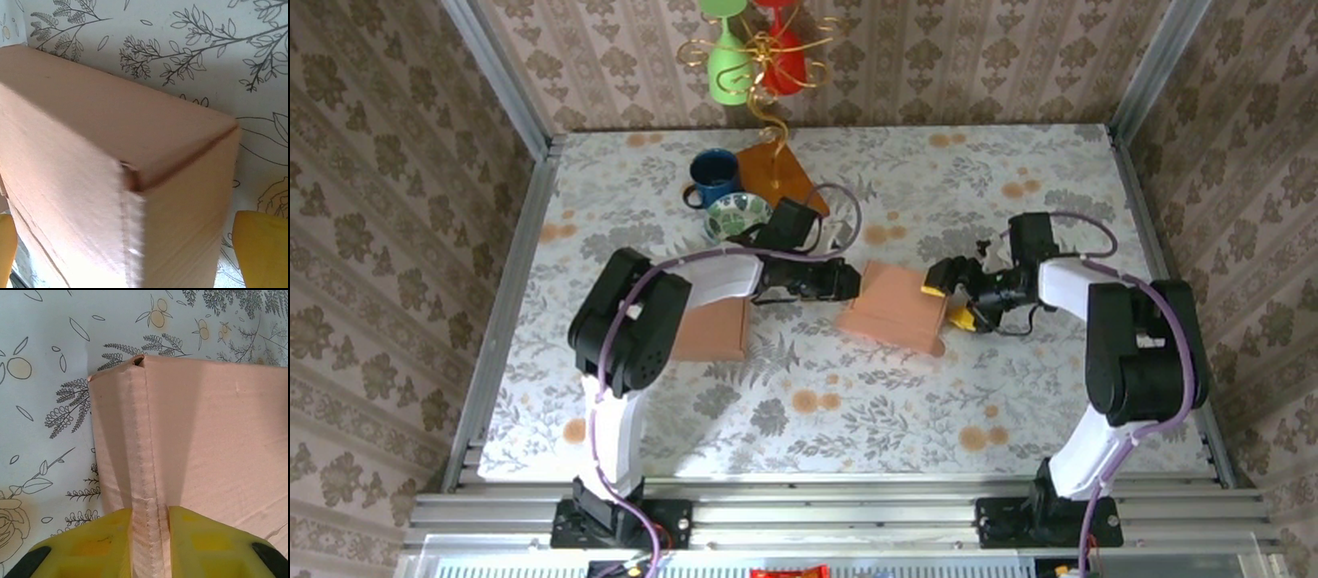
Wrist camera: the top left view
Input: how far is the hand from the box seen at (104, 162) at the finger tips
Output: About 33 millimeters
